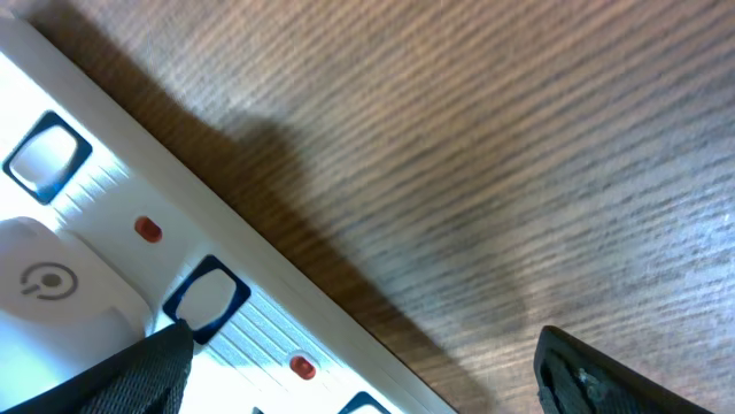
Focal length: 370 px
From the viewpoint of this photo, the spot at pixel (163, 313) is 102mm away.
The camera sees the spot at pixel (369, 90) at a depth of 91mm.
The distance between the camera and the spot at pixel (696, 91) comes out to 77mm.
